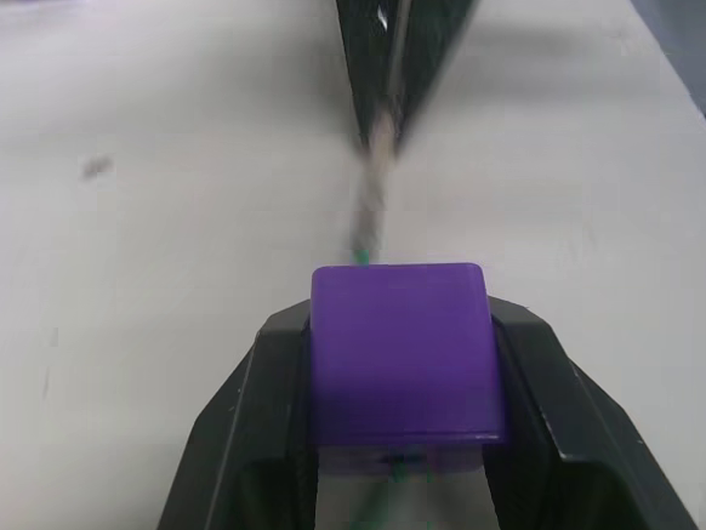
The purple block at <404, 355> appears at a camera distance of 7 centimeters.
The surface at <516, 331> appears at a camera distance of 7 centimeters.
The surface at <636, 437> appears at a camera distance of 6 centimeters.
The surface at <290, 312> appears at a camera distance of 8 centimeters.
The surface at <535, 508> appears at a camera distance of 6 centimeters.
